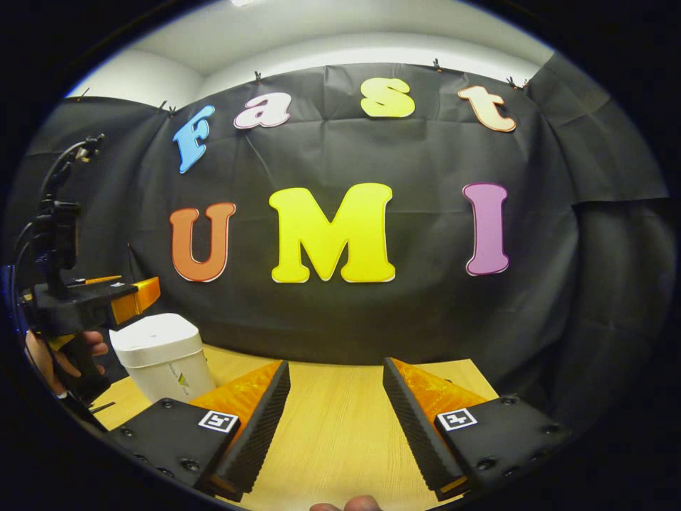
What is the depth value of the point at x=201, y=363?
14.9 inches
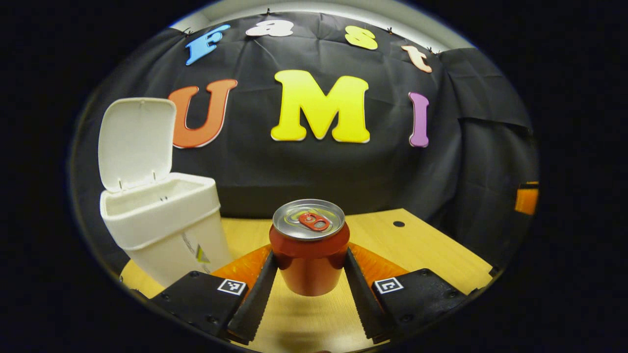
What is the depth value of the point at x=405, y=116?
20.2 inches
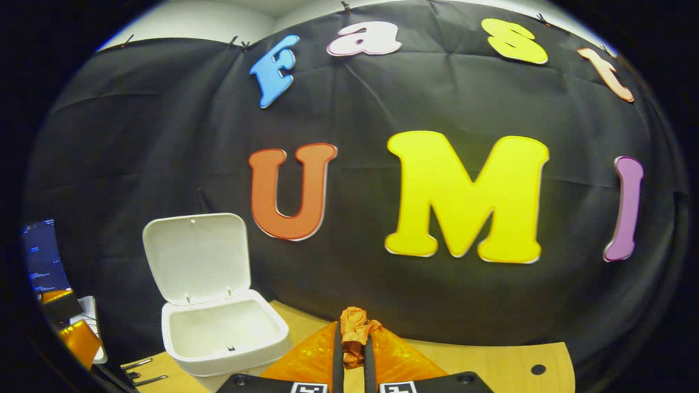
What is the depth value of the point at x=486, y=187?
16.3 inches
